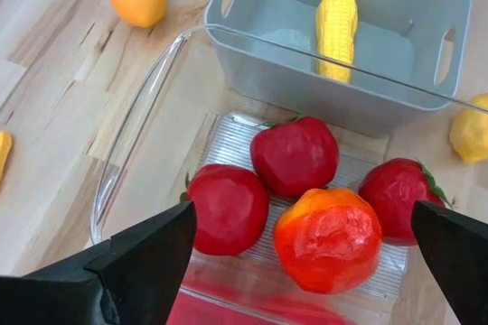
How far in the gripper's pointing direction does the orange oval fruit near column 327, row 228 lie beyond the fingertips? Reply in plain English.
Roughly 6.3 centimetres ahead of the tips.

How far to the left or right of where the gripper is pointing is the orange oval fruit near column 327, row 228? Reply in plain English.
It comes to 2.1 centimetres right.

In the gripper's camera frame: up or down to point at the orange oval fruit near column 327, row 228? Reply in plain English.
Down from the camera's view.

